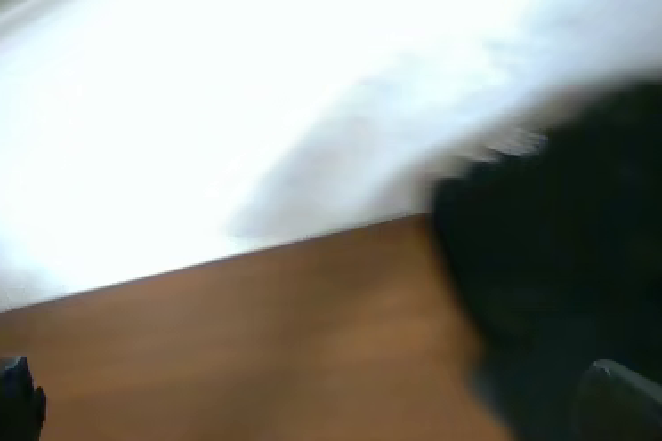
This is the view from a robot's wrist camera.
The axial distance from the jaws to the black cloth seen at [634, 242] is 22.9 centimeters.
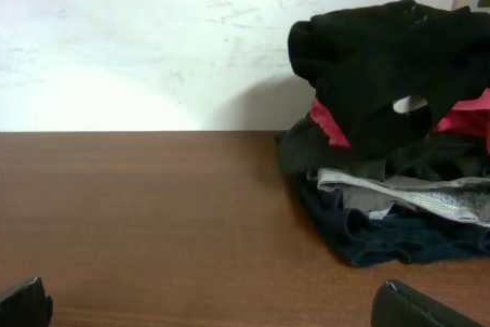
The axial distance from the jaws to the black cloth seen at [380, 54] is 27.0 centimeters.
